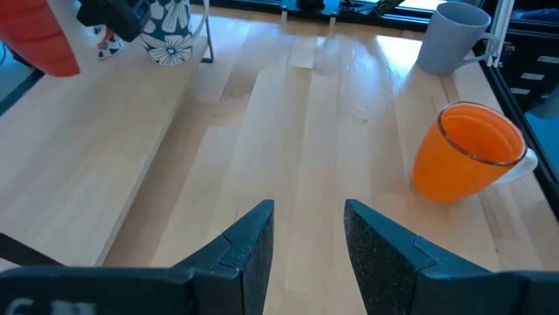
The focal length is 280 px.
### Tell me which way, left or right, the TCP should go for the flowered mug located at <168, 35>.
left

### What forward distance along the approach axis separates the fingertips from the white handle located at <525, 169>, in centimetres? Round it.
19cm

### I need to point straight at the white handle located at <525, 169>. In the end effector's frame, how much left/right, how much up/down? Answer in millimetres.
right by 254mm and down by 57mm

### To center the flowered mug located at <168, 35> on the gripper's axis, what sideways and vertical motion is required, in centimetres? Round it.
left by 17cm and up by 8cm

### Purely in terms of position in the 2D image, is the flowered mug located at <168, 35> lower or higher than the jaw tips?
higher

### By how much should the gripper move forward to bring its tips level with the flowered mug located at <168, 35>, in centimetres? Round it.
32cm

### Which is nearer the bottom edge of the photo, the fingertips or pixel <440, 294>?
pixel <440, 294>

